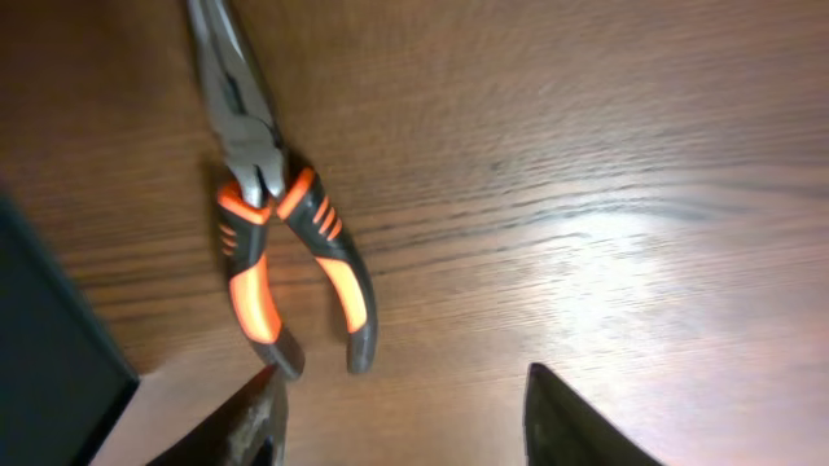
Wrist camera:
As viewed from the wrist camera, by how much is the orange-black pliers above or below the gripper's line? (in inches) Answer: up: 1.0
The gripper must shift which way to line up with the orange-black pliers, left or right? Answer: left
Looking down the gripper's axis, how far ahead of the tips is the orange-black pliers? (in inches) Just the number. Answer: 2.4
